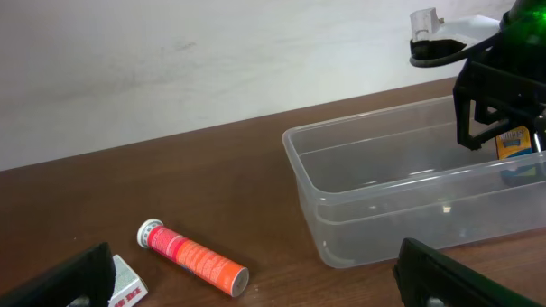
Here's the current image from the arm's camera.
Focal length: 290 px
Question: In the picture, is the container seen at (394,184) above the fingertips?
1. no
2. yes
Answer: 2

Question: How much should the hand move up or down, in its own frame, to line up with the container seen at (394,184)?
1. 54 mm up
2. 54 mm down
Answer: 2

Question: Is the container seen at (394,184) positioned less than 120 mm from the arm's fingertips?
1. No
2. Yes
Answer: 1

